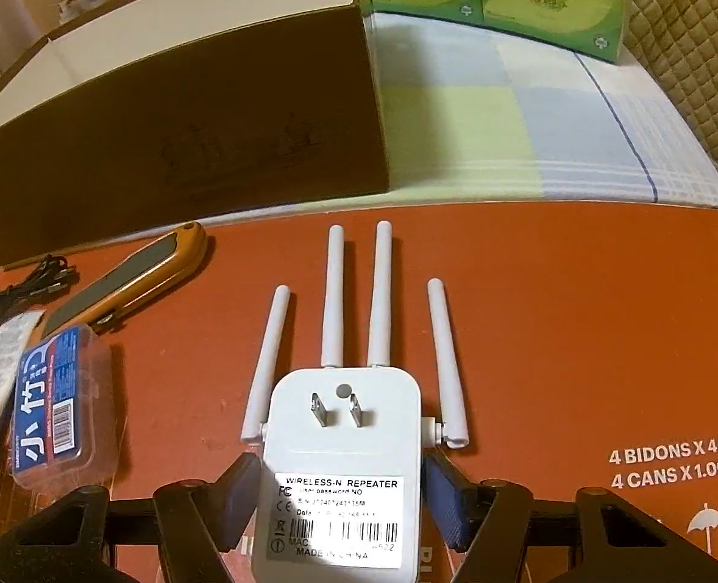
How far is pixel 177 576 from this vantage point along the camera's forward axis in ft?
0.18

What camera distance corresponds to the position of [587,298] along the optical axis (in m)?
0.21

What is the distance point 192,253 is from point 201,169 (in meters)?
0.05

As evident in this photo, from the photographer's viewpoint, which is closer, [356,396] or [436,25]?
[356,396]

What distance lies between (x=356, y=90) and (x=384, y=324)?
0.11 m

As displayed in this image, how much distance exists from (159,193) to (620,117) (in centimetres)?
32.6

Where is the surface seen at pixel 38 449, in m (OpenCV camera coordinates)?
(-0.155, 0.071, 0.170)

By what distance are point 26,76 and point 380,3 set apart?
37.2 cm

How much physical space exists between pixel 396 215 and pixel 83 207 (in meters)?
0.20

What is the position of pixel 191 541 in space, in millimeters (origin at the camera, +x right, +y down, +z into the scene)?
(-29, 42, 66)

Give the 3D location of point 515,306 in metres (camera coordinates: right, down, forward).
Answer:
(0.075, 0.006, 0.211)

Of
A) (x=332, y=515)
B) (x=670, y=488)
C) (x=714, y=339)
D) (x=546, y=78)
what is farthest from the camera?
(x=546, y=78)

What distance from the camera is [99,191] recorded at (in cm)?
25.3

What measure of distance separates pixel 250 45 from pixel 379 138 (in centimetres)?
8.4

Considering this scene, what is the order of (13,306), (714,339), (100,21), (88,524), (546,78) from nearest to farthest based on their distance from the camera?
1. (88,524)
2. (714,339)
3. (13,306)
4. (546,78)
5. (100,21)

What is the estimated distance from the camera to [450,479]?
10.5cm

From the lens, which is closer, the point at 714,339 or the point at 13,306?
the point at 714,339

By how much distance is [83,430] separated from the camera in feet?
0.58

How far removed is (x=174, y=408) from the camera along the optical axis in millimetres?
208

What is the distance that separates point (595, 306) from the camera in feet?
0.67

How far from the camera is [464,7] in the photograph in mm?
375

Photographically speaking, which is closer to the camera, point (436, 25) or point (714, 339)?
point (714, 339)

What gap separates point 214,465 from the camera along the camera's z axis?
18.8 centimetres
